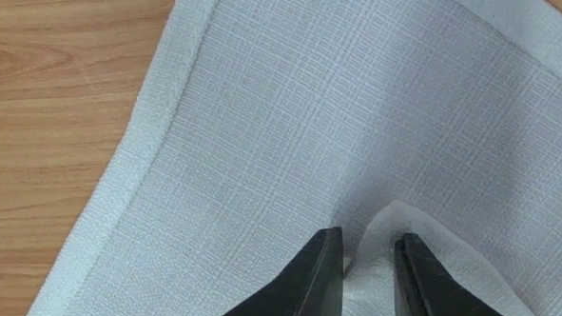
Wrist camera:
Of the pair pixel <392, 290> and pixel <420, 18>, the one farther out is pixel <392, 290>.
In the real scene, pixel <420, 18> and pixel <76, 227> are separated by 0.106 m, point to point.
Of pixel <76, 227> and pixel <475, 61>, the more remote from the camera is pixel <76, 227>.
Pixel <70, 283> appears at a camera distance of 0.180 m.
The range from the camera to pixel <61, 149> is 0.166 m.
In this image, the depth of pixel <243, 128> is roughly 0.149 m.
The distance from pixel <61, 149> to pixel <475, 61> is 0.106 m.
